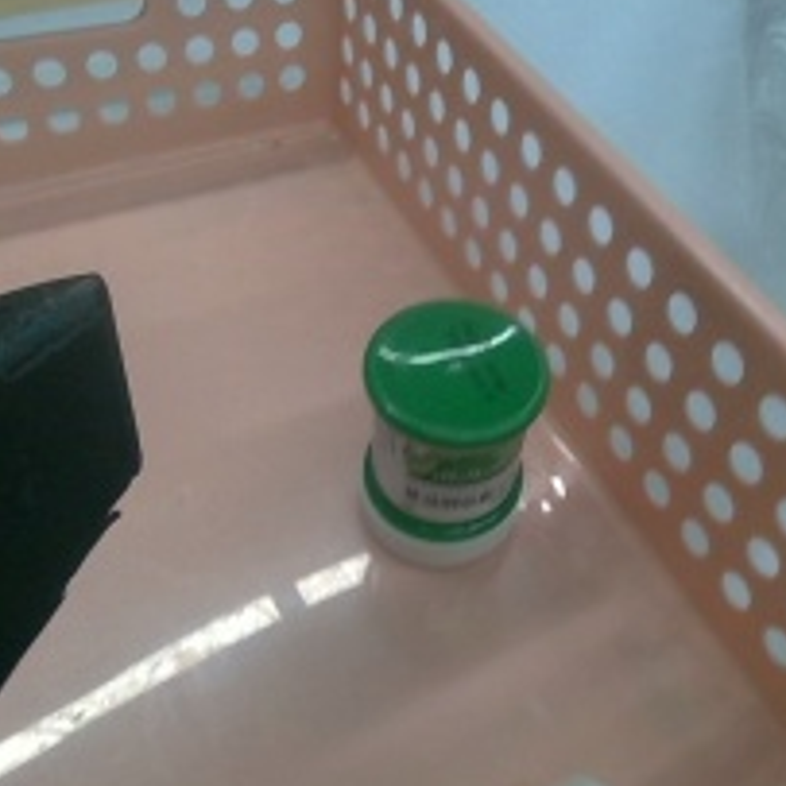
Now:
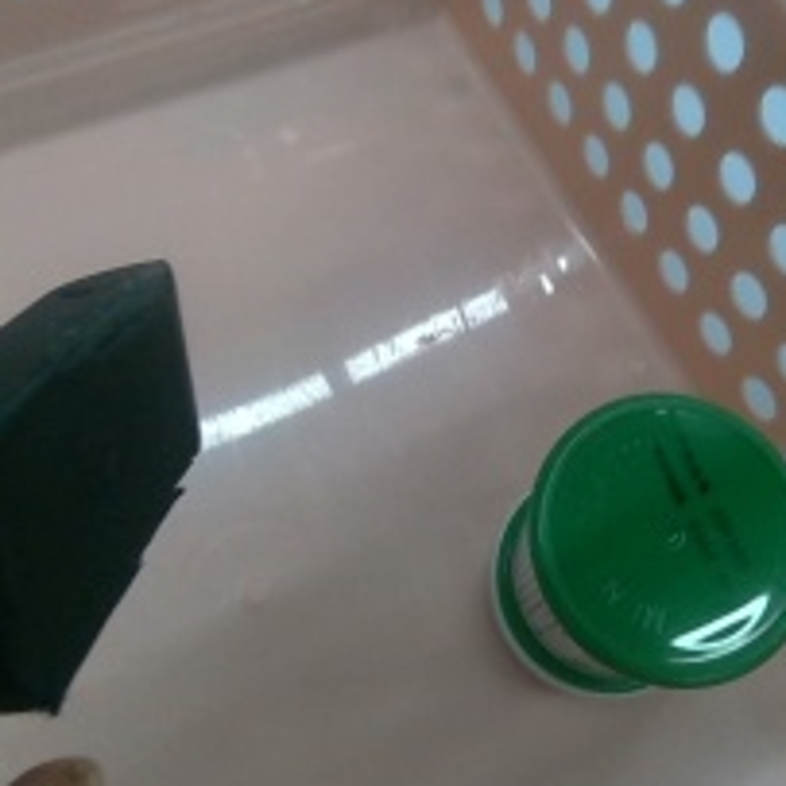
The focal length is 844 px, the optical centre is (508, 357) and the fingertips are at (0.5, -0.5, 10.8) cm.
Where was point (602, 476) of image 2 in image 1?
[412, 339]
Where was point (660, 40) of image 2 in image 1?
[470, 127]
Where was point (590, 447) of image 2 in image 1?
[404, 332]
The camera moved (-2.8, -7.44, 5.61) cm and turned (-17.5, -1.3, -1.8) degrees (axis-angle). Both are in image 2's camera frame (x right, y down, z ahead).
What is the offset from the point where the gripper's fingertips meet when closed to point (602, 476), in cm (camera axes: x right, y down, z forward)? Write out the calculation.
Same point in image 1: (412, 339)
Lens distortion: small
Without the rotation = (412, 339) rotated by (17.5, 1.3, 1.8) degrees = (432, 68)
Disparity in y = 68 - 476 = -408 px
Pixels from centre = 68 - 357 = -289 px
Depth = (focal length × move down - pixels from centre × move ahead) / disparity = (844 × (-7.44) - (-289) × 5.61) / (-408) = (-6279.36 - (-1621.29)) / (-408) = -4658.07 / (-408) = 11.4 cm
Right of the camera = (x - centre x) × depth / focal length = (602 - 508) × 11.4 / 844 = 1.3 cm
Down from the camera = (y - centre y) × depth / focal length = (476 - 357) × 11.4 / 844 = 1.6 cm
Offset = (right, down, depth) - fingertips = (1.3, 1.6, 11.4) - (0.5, -0.5, 10.8) = (0.8, 2.1, 0.6) cm
Would the fingertips close on that exact spot? no
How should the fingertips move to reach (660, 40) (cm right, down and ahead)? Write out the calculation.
Same point in image 1: (470, 127)
Lens distortion: small
Without the rotation = (470, 127) rotated by (17.5, 1.3, 1.8) degrees = (498, -186)
Disparity in y = -186 - 40 = -226 px
Pixels from centre = -186 - 357 = -543 px
Depth = (focal length × move down - pixels from centre × move ahead) / disparity = (844 × (-7.44) - (-543) × 5.61) / (-226) = (-6279.36 - (-3046.23)) / (-226) = -3233.13 / (-226) = 14.3 cm
Right of the camera = (x - centre x) × depth / focal length = (660 - 508) × 14.3 / 844 = 2.6 cm
Down from the camera = (y - centre y) × depth / focal length = (40 - 357) × 14.3 / 844 = -5.4 cm
Offset = (right, down, depth) - fingertips = (2.6, -5.4, 14.3) - (0.5, -0.5, 10.8) = (2.1, -4.9, 3.5) cm
Would the fingertips close on that exact spot? no
